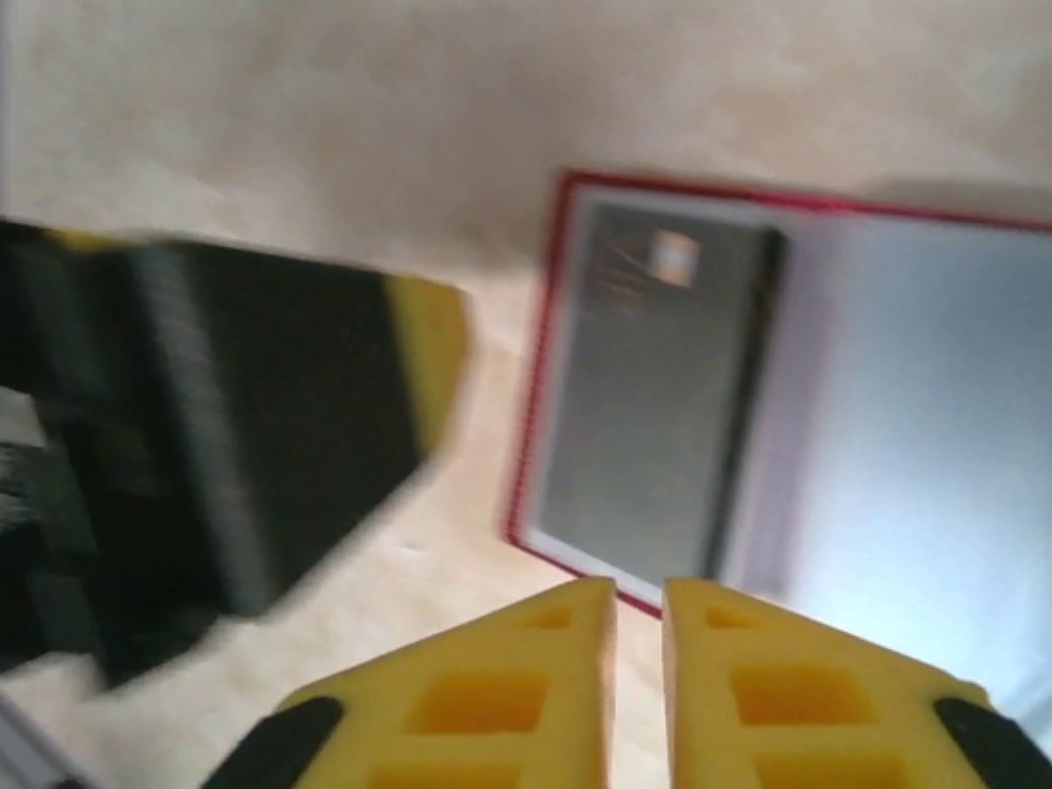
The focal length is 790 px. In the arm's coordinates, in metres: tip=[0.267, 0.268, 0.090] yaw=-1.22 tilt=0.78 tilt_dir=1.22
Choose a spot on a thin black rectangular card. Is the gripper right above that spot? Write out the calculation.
Thin black rectangular card: pixel (646, 373)
Spot straight below the gripper: (884, 499)
Gap right in the image ~ -0.055 m
Gap up in the image ~ 0.025 m
Image right, in the arm's axes = (cos(yaw), sin(yaw)) = (cos(-1.22), sin(-1.22)) = (0.344, -0.939)
Image up, in the arm's axes = (-sin(yaw), cos(yaw)) = (0.939, 0.344)
Move = gap right * image right + gap up * image up = -0.055 * (0.344, -0.939) + 0.025 * (0.939, 0.344) = (0.005, 0.060) m
New position = tip + move = (0.267, 0.268) + (0.005, 0.060) = (0.272, 0.328) m
Distance to move = sqrt(0.005**2 + 0.060**2) = 0.060 m
Lined up (within 0.02 m)? 0.060 >= 0.02, so no
